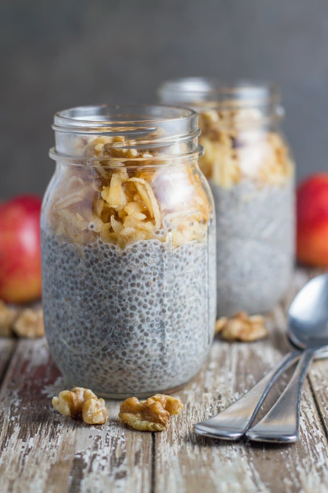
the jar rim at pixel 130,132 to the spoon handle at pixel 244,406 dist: 0.133 m.
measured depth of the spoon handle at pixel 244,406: 0.435 m.
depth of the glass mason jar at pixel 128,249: 0.435 m.
